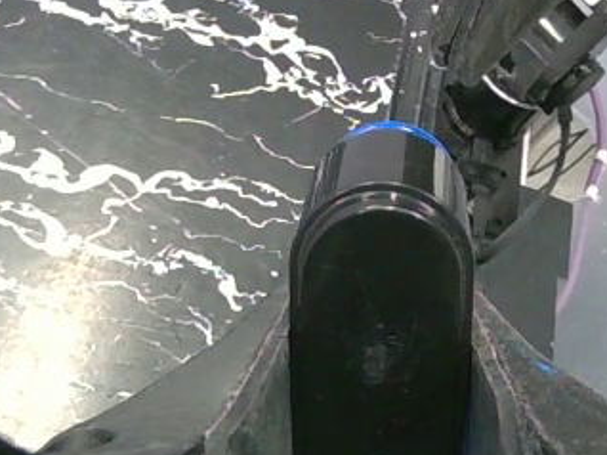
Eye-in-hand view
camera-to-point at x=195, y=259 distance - 46 cm.
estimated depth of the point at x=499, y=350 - 10 cm.
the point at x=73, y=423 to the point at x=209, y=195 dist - 15 cm.
